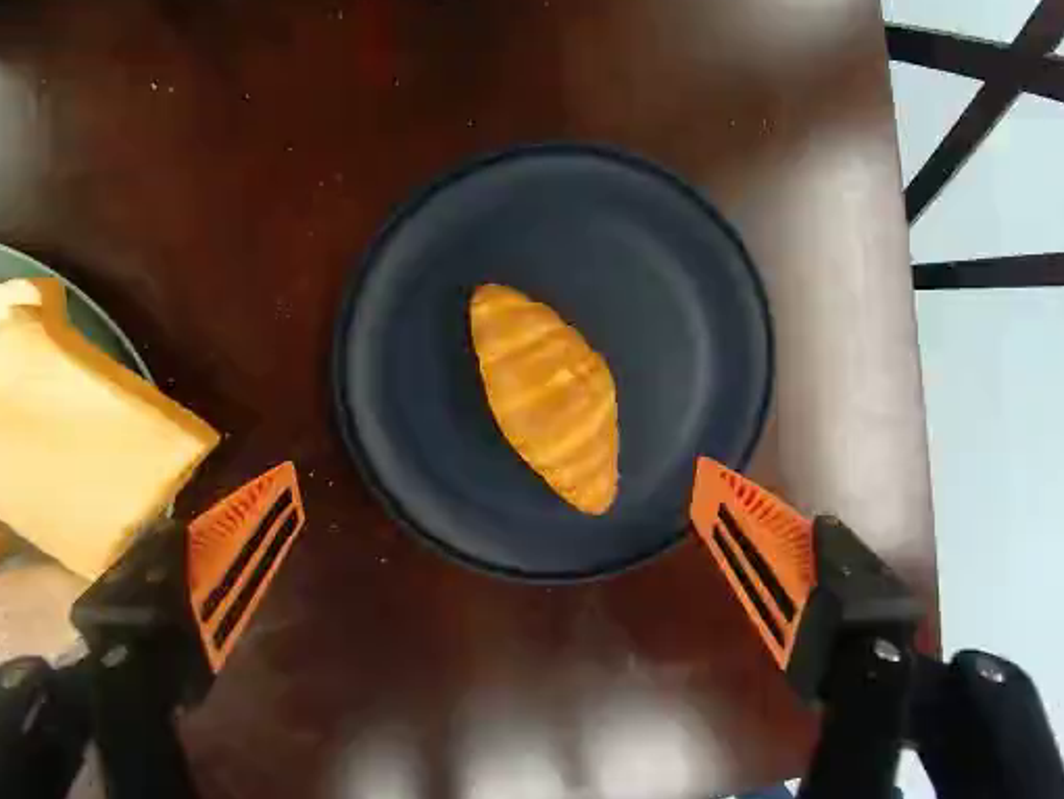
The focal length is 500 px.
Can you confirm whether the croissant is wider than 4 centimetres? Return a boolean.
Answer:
true
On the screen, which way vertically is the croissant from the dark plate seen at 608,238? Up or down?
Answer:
down
